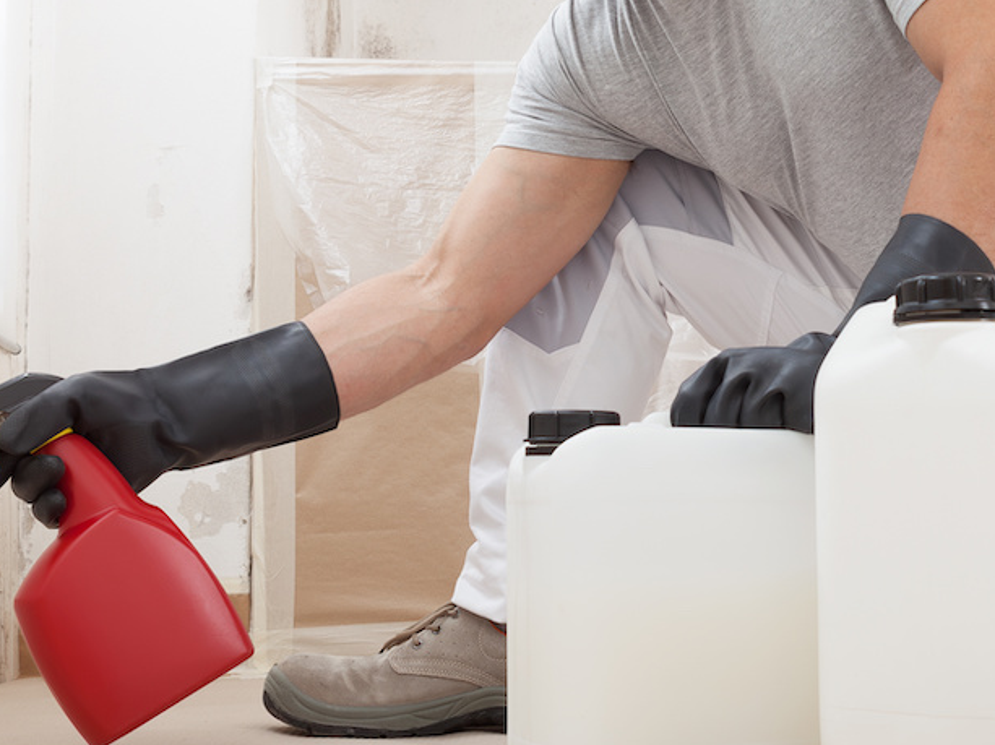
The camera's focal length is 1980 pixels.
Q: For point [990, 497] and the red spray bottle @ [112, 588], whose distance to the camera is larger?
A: red spray bottle @ [112, 588]
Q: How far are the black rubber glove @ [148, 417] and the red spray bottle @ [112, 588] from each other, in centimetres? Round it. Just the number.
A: 16
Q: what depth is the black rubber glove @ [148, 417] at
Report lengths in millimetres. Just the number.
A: 1533
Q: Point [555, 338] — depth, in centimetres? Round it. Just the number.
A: 191
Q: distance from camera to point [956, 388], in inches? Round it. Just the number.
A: 43
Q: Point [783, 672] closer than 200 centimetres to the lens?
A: Yes.
